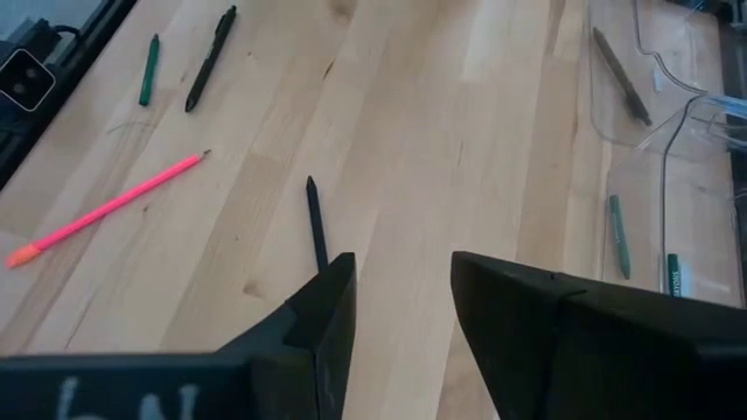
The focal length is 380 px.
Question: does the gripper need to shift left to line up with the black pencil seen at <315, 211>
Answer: yep

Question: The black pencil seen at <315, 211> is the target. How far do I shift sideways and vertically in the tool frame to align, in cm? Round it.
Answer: 7 centimeters to the left; 7 centimeters down

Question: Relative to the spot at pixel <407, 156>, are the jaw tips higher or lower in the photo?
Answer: lower

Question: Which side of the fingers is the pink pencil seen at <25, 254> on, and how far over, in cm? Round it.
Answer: 30 centimeters to the left

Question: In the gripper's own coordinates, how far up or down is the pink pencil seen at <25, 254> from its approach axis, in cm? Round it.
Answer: 9 centimeters down

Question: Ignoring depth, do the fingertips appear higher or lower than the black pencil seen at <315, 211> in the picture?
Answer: lower

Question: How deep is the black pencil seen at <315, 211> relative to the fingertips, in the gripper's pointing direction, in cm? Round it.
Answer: 24 centimeters

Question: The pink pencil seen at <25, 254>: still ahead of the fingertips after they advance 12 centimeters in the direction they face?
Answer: yep

